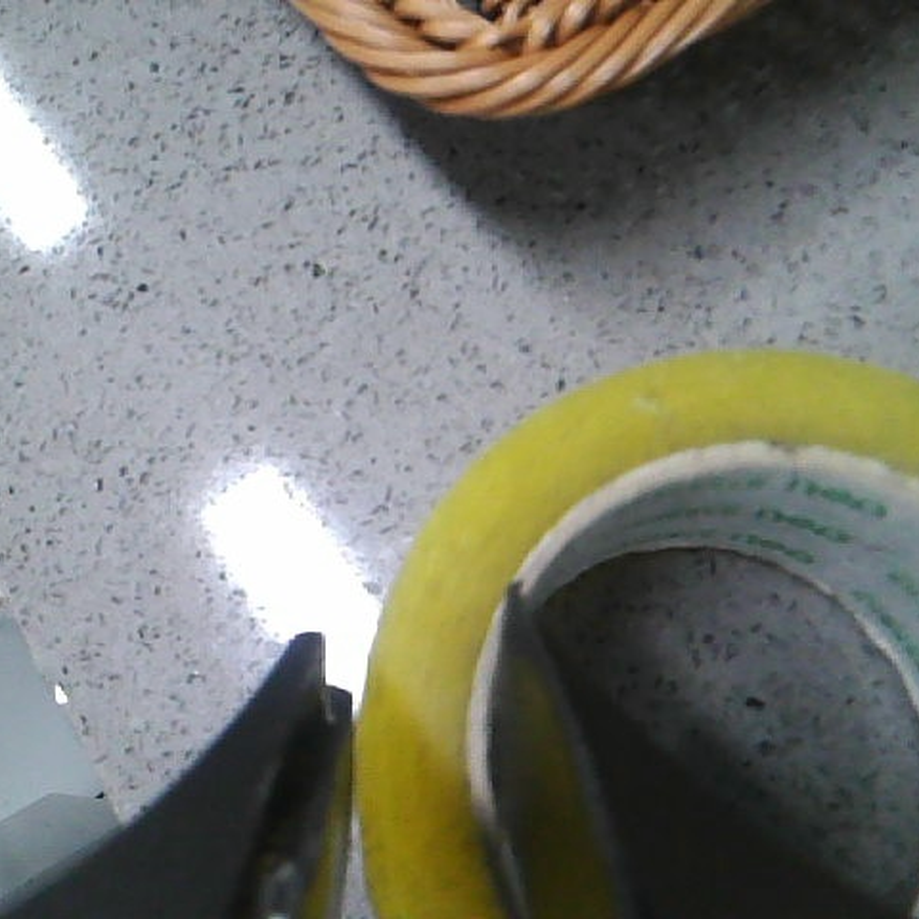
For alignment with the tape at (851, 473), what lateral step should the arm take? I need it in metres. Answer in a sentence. My estimate is 0.054 m to the right.
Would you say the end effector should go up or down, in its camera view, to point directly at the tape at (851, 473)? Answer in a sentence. Move up in the image.
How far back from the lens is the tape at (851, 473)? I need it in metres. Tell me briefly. 0.120 m.
